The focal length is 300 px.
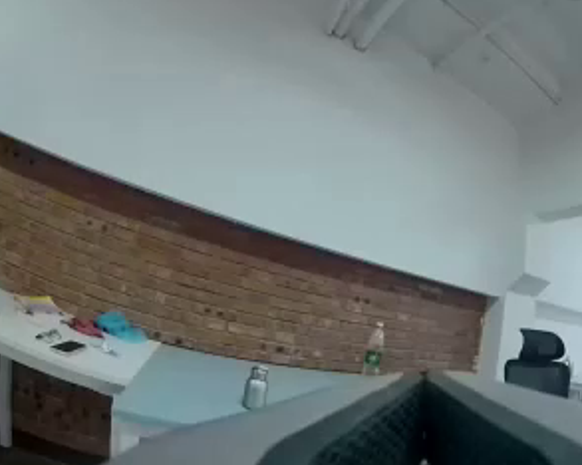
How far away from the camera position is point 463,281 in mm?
1717

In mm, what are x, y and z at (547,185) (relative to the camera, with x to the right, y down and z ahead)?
(1838, -373, 1653)

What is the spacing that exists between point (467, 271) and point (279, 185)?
1.310 m

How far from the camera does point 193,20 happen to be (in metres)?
1.560

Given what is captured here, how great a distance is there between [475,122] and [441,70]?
19.31 inches

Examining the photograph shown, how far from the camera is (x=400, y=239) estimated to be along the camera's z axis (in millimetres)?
1661

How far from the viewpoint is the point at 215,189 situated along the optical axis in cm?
149.1

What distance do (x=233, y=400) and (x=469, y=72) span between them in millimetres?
2508

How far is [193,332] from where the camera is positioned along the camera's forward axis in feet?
4.931

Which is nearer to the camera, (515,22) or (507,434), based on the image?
(507,434)

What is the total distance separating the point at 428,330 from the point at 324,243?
92.4cm

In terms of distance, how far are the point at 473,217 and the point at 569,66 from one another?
1496 mm

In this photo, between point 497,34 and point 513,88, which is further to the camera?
point 513,88

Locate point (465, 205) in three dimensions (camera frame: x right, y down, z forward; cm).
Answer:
(116.3, -19.3, 180.4)

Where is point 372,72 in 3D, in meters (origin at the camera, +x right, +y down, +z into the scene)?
(0.455, -1.039, 1.777)

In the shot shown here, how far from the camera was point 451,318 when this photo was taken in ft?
5.924

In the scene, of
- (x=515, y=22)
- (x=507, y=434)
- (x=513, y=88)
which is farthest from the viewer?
(x=513, y=88)

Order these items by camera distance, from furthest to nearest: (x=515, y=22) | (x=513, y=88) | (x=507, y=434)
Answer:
(x=513, y=88), (x=515, y=22), (x=507, y=434)

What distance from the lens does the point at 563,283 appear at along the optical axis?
1.928 m

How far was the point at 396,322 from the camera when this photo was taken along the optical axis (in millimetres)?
1717

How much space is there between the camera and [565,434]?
0.139 ft

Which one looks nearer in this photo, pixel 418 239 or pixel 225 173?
pixel 225 173

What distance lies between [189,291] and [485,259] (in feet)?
6.012
